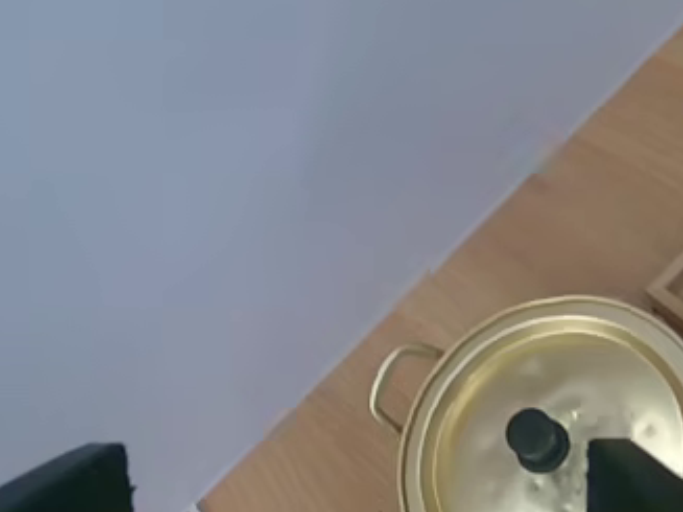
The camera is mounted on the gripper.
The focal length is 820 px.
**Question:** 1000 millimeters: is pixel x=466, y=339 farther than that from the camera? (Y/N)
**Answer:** N

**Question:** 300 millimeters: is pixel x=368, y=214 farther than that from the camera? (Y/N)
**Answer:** Y

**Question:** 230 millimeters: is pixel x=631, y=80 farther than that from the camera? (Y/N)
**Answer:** Y

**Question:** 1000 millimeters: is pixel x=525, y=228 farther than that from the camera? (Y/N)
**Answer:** N

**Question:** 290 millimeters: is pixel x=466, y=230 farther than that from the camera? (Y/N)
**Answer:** Y

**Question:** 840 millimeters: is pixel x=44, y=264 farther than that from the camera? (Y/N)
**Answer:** N

